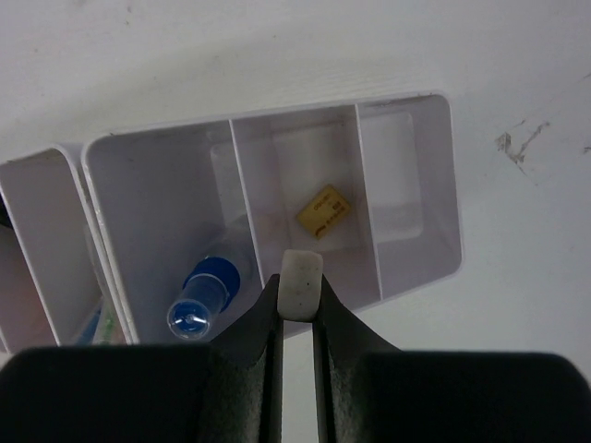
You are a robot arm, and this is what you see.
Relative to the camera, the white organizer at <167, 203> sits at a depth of sixteen centimetres.
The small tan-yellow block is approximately two centimetres in width.
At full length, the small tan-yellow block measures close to three centimetres.
